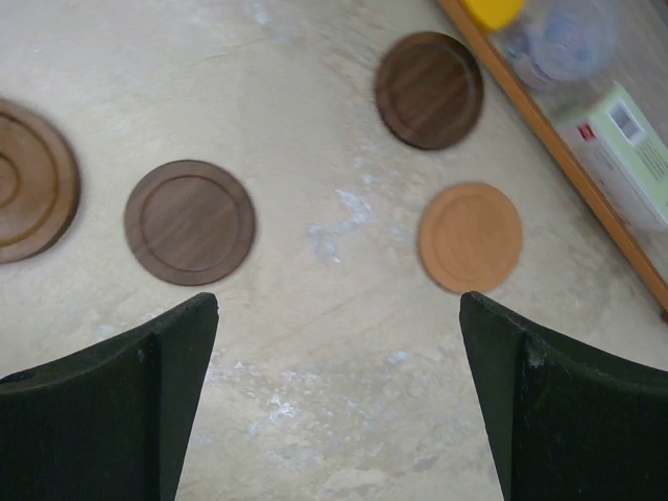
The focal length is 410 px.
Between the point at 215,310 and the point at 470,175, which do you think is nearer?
the point at 215,310

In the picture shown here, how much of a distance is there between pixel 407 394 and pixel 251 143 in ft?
0.77

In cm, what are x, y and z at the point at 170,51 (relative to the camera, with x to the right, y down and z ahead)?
(-12.0, -14.4, 28.6)

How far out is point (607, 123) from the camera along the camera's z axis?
28.9cm

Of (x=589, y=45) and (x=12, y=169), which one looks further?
(x=589, y=45)

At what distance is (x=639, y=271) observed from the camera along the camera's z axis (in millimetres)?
348

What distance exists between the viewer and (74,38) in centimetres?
27.5

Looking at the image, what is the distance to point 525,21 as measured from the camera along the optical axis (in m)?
0.31

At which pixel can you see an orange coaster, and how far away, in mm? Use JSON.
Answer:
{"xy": [469, 237], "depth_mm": 332}

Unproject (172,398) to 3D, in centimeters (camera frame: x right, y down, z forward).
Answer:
(-4.6, 3.9, 11.0)

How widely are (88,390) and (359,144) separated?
0.27 metres

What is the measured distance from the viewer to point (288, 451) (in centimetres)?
32.3

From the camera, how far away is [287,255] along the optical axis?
311 millimetres

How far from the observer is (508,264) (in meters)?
0.34

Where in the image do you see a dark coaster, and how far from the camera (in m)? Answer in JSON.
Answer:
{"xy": [190, 222], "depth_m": 0.292}

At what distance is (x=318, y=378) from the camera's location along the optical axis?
32.3 centimetres

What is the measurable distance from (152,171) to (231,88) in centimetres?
8.2

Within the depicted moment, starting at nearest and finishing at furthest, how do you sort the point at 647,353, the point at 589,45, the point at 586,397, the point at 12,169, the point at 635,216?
1. the point at 586,397
2. the point at 12,169
3. the point at 589,45
4. the point at 635,216
5. the point at 647,353

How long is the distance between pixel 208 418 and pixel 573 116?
36.0cm
